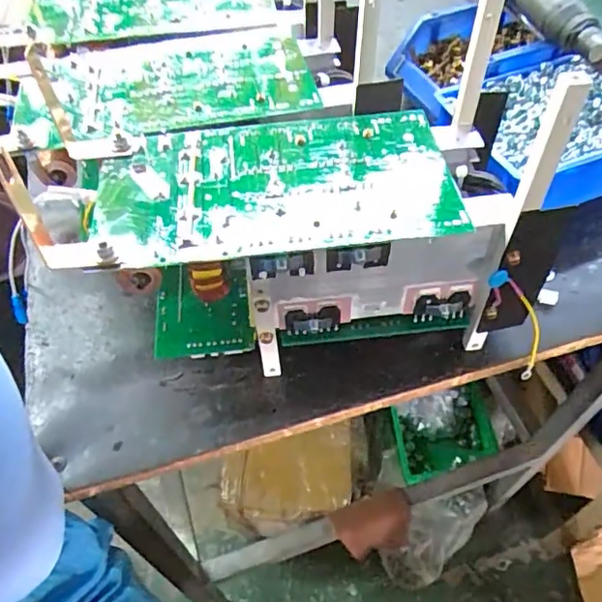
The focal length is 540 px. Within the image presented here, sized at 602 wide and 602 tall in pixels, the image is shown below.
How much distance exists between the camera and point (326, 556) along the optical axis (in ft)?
3.395

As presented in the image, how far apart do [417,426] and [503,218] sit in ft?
2.549

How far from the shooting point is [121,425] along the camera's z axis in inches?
15.25

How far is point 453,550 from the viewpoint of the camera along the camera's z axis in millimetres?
994

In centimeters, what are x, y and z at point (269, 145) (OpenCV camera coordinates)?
(-2.1, -10.5, 36.4)

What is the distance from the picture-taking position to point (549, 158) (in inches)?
11.47

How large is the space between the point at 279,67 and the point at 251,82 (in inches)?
1.37

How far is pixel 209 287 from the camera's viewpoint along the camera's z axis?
328 mm

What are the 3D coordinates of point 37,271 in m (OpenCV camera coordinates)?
(-0.229, -0.026, 0.470)

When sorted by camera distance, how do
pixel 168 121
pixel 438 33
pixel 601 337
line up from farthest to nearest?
1. pixel 438 33
2. pixel 601 337
3. pixel 168 121

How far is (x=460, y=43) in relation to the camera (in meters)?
0.596

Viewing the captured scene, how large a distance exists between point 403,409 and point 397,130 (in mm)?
768

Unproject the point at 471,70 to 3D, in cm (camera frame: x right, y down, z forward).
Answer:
(11.8, -16.0, 37.5)

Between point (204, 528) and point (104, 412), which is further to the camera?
point (204, 528)

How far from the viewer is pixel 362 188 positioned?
343mm

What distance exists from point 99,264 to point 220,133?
0.436 ft

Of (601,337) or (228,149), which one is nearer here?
(228,149)

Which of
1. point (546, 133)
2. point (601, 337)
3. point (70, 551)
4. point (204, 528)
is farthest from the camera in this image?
point (204, 528)

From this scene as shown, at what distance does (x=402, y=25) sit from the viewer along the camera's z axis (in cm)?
80.5

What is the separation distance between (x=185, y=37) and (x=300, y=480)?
74.7 centimetres

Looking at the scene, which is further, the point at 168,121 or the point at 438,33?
the point at 438,33

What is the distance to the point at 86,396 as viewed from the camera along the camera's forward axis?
0.402 metres

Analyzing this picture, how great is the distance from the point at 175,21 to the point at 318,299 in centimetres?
29.2
